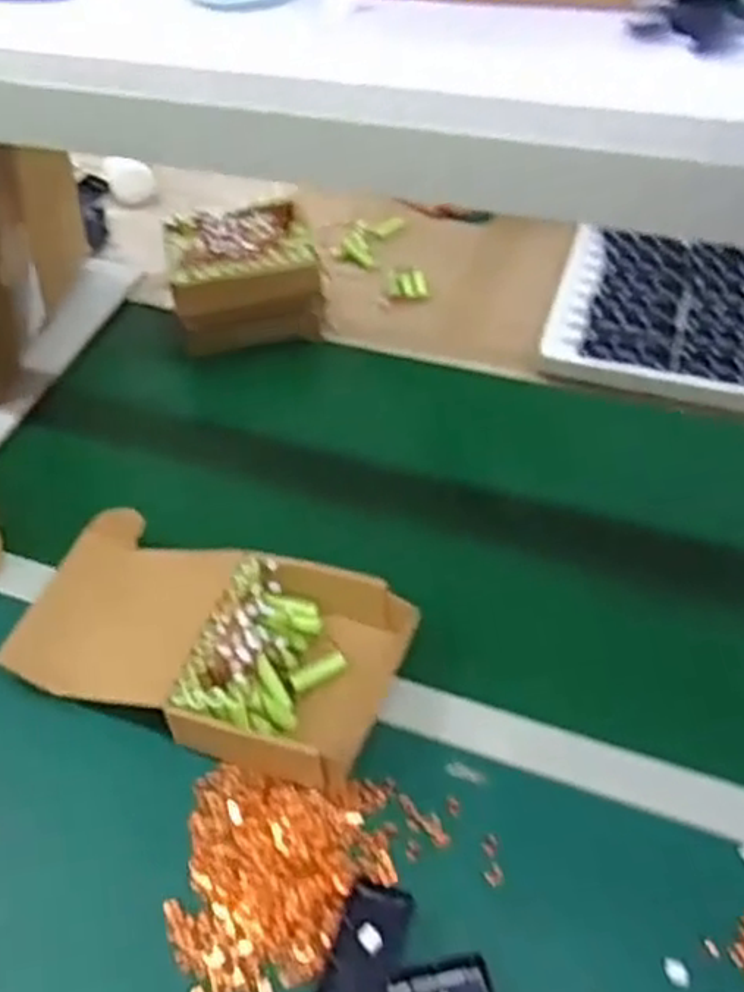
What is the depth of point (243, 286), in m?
1.030
